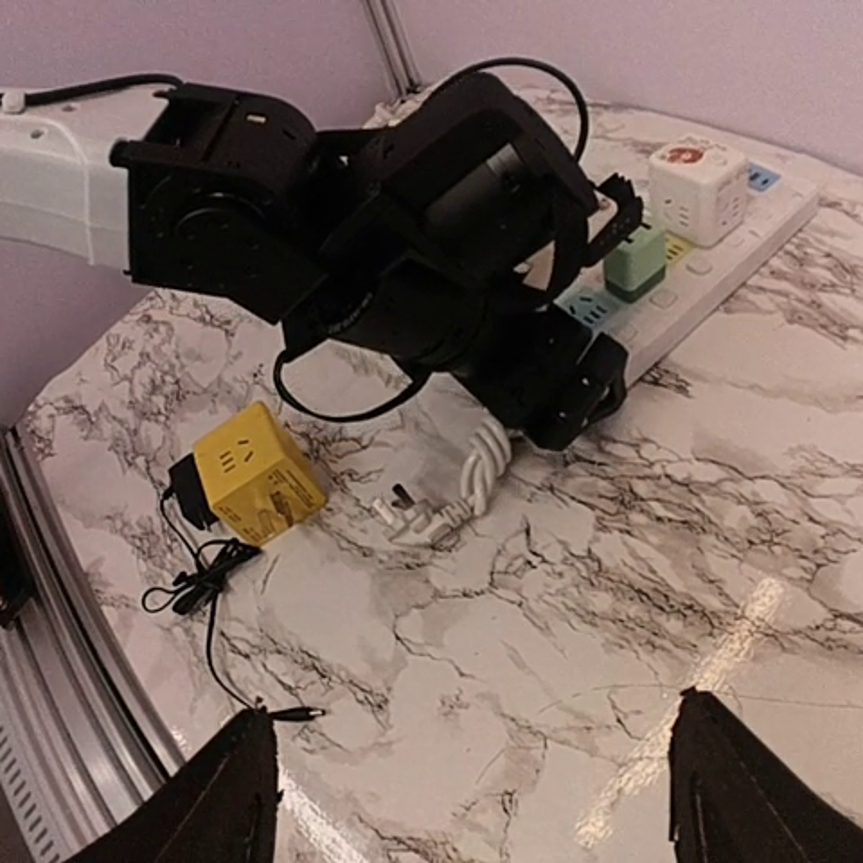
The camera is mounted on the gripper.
Prompt: How far and in which direction is the white power strip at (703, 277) from the gripper's fingertips? Give it as x, y, z in centimetres using camera axes x right, y down, z forward.
Response: (16.9, -15.6, 31.0)

Prompt: Measured from the gripper fingertips, where does the yellow cube adapter sit? Use centimetres and the camera axes x right, y down, z forward, and give x, y, z.
Response: (-12.1, -1.6, 26.7)

